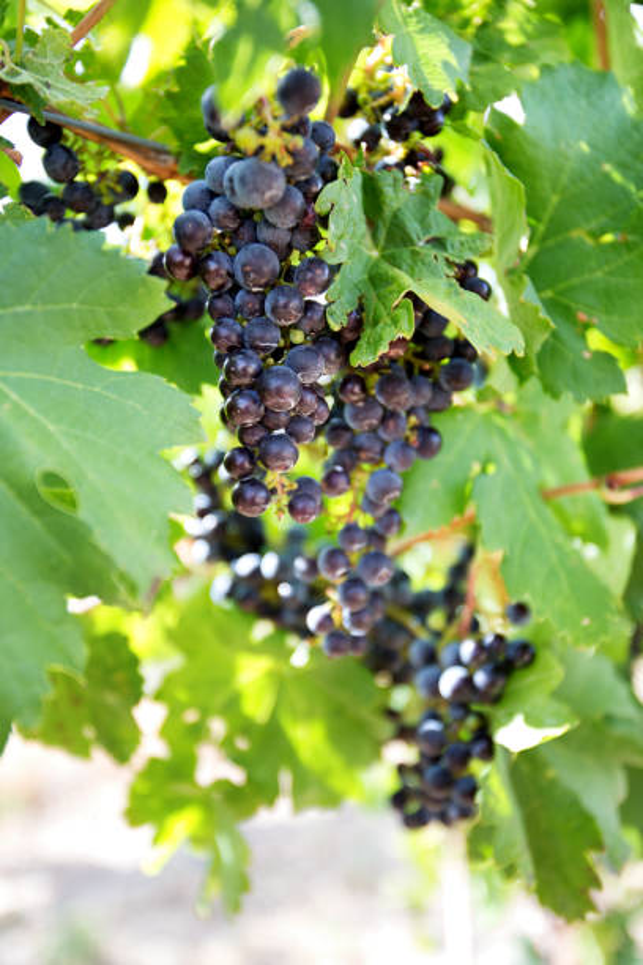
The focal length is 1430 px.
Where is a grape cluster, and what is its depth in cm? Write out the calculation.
Pixel: (265, 292)
Edge pixels: (268, 503), (281, 81)
Apparent size = √((281 - 268)² + (503 - 81)²) = 422 px
Actual size ≈ 11.9 cm
Depth = focal length × actual size / apparent size = 1430 × 11.9 / 422 = 40.3 cm
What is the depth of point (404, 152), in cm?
44.3
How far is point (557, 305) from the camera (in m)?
0.497
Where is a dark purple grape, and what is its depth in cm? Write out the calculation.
Pixel: (254, 183)
Edge pixels: (224, 182), (284, 186)
Apparent size = √((284 - 224)² + (186 - 182)²) = 60 px
Actual size ≈ 1.6 cm
Depth = focal length × actual size / apparent size = 1430 × 1.6 / 60 = 38.1 cm
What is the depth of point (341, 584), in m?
0.504
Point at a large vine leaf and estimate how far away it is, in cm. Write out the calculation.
Pixel: (514, 522)
Edge pixels: (438, 421), (618, 655)
Apparent size = √((618 - 438)² + (655 - 421)²) = 295 px
Actual size ≈ 10.6 cm
Depth = focal length × actual size / apparent size = 1430 × 10.6 / 295 = 51.4 cm
